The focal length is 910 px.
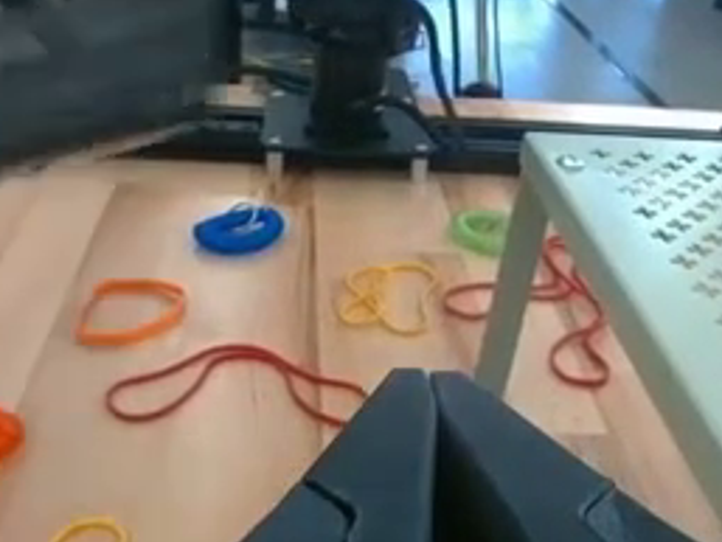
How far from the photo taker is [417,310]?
1.680 feet

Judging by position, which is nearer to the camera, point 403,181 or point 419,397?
point 419,397

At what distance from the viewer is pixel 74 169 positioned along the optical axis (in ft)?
2.11

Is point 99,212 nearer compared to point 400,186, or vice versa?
point 99,212

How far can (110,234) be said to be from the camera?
0.56 meters

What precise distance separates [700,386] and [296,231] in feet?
1.34

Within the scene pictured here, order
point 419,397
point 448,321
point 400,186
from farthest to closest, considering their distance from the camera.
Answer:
point 400,186, point 448,321, point 419,397

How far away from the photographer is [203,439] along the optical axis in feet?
1.32

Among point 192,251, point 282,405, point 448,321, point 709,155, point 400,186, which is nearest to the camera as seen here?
point 709,155

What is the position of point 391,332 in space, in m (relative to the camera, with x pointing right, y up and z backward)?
(0.016, -0.033, -0.490)

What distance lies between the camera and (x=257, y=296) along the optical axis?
1.679 ft

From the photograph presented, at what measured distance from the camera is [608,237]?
0.26 metres

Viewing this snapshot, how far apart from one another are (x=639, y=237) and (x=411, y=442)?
0.19m

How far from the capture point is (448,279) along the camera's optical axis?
0.54 m

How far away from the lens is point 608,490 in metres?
0.07

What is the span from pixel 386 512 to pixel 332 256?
1.605ft

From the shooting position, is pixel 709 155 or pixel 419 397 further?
pixel 709 155

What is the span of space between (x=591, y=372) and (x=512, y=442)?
15.87 inches

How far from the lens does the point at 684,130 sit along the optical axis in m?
0.76

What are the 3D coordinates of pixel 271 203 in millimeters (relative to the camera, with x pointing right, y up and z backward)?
(-61, 46, -621)

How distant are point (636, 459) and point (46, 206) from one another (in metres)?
0.40

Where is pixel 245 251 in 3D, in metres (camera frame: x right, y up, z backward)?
(-0.070, 0.012, -0.556)

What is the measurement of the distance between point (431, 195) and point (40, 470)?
13.93 inches
